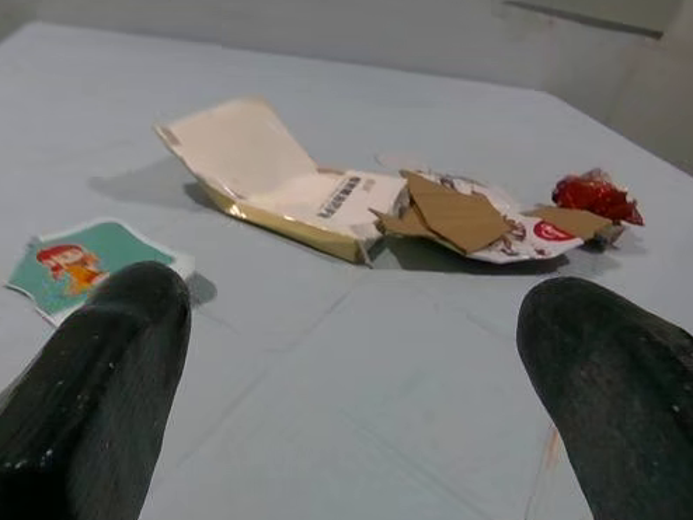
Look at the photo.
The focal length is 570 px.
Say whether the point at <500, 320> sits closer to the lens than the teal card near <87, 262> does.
Nope.

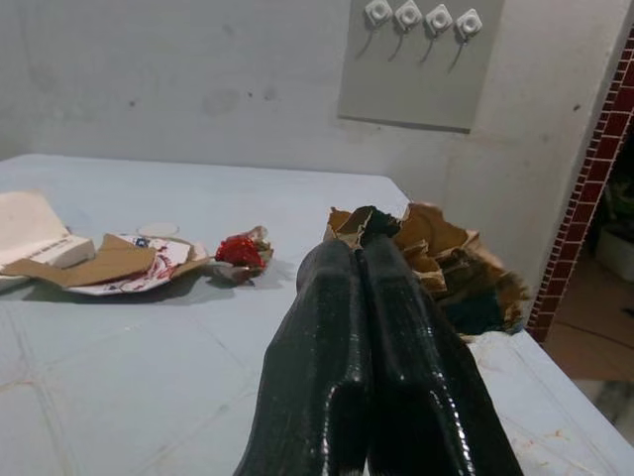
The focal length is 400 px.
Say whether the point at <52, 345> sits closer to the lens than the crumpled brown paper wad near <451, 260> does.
Nope.

